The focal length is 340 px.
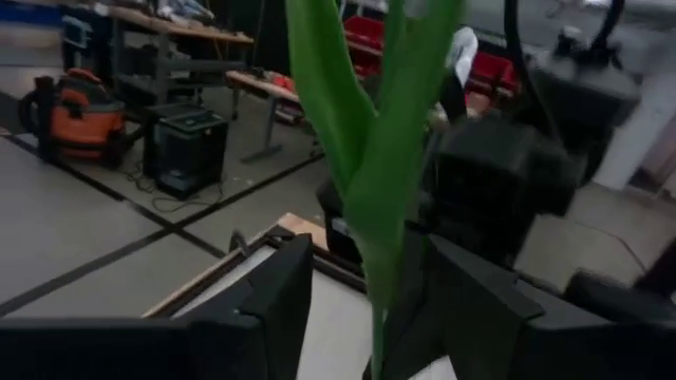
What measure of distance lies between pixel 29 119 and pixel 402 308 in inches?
133.60

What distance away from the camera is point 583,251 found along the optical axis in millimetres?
3486

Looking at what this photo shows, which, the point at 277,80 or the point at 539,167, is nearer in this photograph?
the point at 539,167

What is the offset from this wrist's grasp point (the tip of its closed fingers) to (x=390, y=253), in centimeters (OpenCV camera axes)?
(0.7, 0.2, 1.0)

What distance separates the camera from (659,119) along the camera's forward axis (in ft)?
14.620

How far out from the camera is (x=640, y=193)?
5.180 metres

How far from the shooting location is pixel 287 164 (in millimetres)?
3681

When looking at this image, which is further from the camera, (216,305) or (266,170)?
(266,170)

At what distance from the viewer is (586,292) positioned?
0.148m

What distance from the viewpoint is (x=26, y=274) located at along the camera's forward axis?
165.4cm

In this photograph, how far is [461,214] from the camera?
0.195 metres

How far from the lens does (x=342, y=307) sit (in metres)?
0.740

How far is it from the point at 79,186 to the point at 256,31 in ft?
8.895

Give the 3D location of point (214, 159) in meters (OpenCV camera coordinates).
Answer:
(-1.009, -0.269, 2.751)

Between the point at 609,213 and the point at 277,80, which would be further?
the point at 609,213

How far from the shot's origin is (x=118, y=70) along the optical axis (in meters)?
3.411

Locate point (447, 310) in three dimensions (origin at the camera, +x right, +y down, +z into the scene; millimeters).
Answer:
(28, 31, 89)

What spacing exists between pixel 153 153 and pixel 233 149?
44.45 inches

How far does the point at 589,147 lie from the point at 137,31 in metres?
4.260

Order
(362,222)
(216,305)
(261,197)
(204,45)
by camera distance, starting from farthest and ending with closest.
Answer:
(204,45) → (261,197) → (362,222) → (216,305)

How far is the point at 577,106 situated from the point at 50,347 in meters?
0.234

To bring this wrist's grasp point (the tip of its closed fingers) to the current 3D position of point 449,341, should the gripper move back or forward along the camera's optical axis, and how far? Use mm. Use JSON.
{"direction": "back", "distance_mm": 22}

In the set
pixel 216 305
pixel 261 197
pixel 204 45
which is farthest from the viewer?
pixel 204 45

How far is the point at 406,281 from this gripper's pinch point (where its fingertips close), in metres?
0.077

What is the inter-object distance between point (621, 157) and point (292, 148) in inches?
179.24

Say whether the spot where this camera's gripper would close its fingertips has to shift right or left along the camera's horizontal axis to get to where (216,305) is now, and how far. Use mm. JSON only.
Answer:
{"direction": "left", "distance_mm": 33}

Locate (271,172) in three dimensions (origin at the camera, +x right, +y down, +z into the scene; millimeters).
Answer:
(-674, -205, 3388)
